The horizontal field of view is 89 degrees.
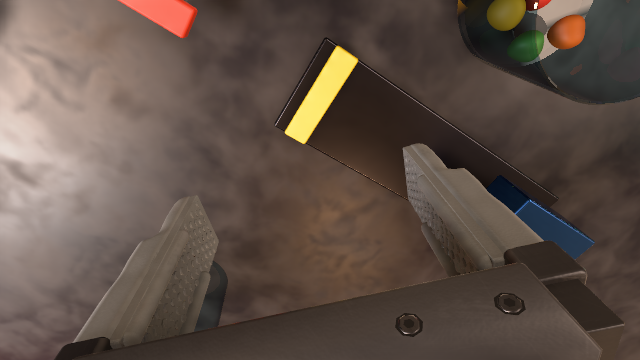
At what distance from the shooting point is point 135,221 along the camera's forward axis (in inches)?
12.03

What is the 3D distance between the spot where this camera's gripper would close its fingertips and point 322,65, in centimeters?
13.5

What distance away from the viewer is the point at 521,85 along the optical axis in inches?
10.68

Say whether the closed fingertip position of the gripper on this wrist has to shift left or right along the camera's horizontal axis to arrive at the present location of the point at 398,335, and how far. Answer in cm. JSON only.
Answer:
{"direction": "right", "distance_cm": 2.0}

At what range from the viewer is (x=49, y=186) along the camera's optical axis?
0.283m

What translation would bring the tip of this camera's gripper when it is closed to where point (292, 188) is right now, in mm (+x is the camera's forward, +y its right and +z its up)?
(148, -19, 0)

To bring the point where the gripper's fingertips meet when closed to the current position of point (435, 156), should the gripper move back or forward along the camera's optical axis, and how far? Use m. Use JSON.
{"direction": "back", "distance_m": 0.023}

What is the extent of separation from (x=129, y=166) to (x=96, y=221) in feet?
0.232

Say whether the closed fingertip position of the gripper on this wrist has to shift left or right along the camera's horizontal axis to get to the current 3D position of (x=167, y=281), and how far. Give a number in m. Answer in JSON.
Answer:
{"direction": "left", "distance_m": 0.042}

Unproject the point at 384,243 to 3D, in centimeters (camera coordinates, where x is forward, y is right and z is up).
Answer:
(34.0, 6.7, -6.6)

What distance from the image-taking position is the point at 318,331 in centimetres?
6.0

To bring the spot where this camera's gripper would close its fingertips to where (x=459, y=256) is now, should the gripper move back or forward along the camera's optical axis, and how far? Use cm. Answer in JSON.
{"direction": "back", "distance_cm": 5.1}

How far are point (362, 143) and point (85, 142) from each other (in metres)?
0.230

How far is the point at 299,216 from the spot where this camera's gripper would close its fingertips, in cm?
16.6

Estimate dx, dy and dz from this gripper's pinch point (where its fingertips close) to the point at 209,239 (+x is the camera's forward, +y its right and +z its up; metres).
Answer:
(-0.003, -0.044, -0.020)

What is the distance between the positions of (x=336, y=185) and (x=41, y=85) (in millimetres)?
244

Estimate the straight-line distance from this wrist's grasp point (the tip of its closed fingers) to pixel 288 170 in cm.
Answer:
14.2

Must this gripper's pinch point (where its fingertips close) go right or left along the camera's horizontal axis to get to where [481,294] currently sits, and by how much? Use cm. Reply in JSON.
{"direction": "right", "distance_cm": 3.6}

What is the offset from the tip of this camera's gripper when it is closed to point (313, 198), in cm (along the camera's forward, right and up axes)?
(15.5, 0.0, -1.0)

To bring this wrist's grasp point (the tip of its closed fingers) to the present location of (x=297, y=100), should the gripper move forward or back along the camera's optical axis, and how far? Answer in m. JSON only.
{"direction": "forward", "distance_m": 0.106}
